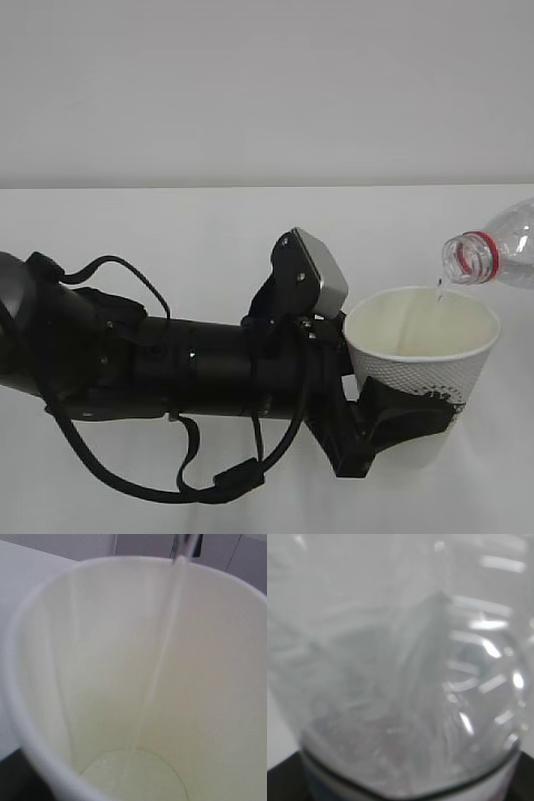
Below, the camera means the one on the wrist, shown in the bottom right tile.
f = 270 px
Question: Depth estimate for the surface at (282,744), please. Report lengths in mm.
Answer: Estimated at 336 millimetres.

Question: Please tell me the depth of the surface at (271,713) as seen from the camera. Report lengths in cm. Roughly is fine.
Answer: Close to 31 centimetres.

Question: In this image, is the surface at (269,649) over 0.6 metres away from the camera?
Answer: No

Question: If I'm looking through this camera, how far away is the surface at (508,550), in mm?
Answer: I'd estimate 358 millimetres.

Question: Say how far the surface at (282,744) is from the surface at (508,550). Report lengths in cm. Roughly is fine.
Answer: They're about 38 centimetres apart.

